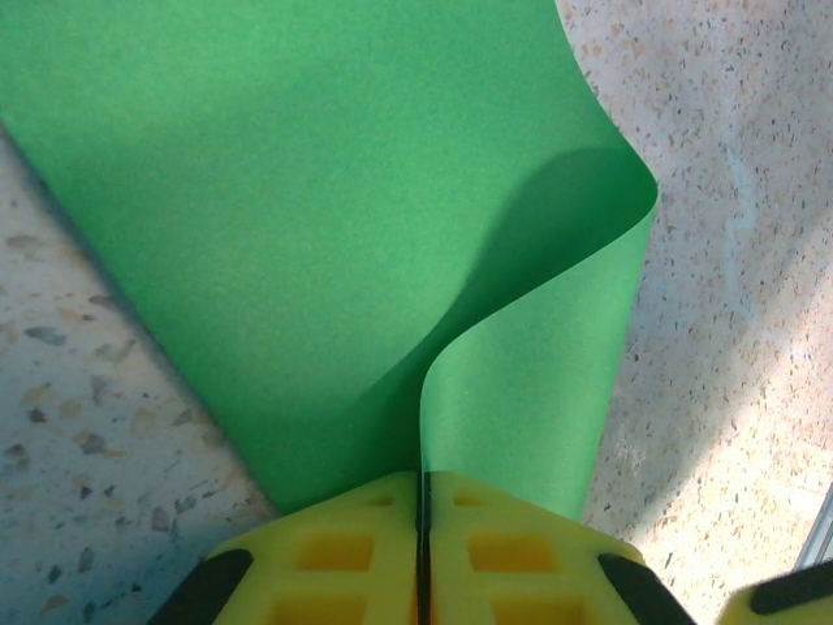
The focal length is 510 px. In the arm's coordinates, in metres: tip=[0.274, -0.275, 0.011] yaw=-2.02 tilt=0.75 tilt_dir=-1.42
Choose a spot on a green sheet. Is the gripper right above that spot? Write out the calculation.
Green sheet: at (368, 214)
Going straight down, the gripper lands at: (416, 494)
Error right in the image ≈ -0.011 m
Error up in the image ≈ 0.050 m
Image right, in the arm's axes = (cos(yaw), sin(yaw)) = (cos(-2.02), sin(-2.02)) = (-0.434, -0.901)
Image up, in the arm's axes = (-sin(yaw), cos(yaw)) = (0.901, -0.434)
Move = error right × image right + error up × image up = -0.011 × (-0.434, -0.901) + 0.050 × (0.901, -0.434) = (0.050, -0.012) m
Target = tip + move = (0.274, -0.275) + (0.050, -0.012) = (0.324, -0.287) m
Distance to move = √(0.050² + (-0.012)²) = 0.051 m
Lined up (within 0.02 m)? 0.051 ≥ 0.02, so no
